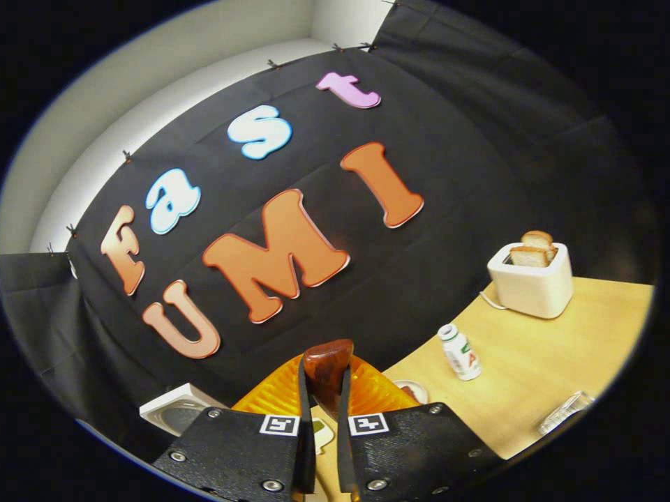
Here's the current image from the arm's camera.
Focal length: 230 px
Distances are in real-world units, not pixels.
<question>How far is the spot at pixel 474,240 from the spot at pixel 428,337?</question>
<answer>0.411m</answer>
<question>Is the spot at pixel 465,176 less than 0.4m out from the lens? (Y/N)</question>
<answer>N</answer>
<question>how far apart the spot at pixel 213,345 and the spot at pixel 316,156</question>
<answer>0.778m</answer>
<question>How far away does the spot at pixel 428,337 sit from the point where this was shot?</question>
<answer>0.663m</answer>
